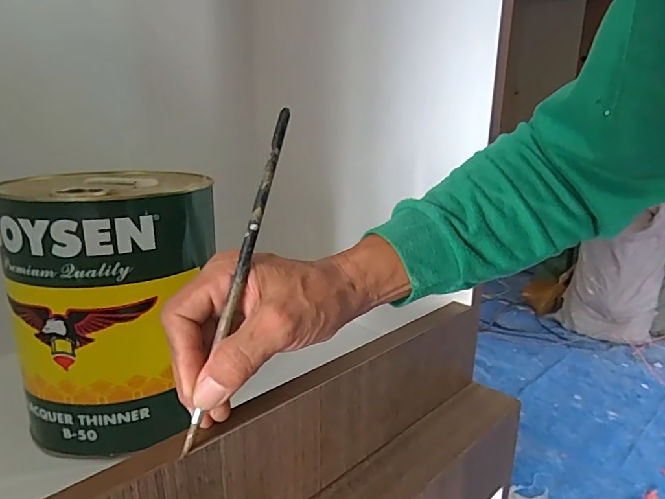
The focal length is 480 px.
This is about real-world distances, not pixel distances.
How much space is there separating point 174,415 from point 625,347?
8.304 feet

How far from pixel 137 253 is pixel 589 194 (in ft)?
1.097

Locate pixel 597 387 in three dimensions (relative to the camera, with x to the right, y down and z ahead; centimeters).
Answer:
(109.7, 57.3, 198.8)

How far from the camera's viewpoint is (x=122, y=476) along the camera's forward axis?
0.258m

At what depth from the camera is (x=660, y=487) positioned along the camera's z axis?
1.457m

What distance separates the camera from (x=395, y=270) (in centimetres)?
33.6

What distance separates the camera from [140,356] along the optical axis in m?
0.358

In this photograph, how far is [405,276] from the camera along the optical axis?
1.116 feet

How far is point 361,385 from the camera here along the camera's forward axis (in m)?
0.382

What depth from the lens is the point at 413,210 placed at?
14.13 inches

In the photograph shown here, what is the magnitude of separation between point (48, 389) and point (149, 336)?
0.085 metres

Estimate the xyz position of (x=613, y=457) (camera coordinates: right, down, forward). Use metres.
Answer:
(0.941, 0.695, 1.607)

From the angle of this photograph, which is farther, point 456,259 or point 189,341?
point 456,259

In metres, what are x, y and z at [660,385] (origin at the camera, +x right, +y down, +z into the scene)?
(1.382, 0.574, 2.021)

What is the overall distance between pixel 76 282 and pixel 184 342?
112 millimetres

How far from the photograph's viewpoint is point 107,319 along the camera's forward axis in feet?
1.122

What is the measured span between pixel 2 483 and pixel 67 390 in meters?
0.081

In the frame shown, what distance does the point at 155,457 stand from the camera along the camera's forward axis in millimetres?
272

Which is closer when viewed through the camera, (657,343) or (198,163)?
(198,163)

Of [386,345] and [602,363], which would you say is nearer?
[386,345]

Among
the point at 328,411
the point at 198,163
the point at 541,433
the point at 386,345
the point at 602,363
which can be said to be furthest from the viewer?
the point at 602,363

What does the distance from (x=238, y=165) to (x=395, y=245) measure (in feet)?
1.216

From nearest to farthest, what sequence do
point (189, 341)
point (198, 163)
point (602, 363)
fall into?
point (189, 341) → point (198, 163) → point (602, 363)
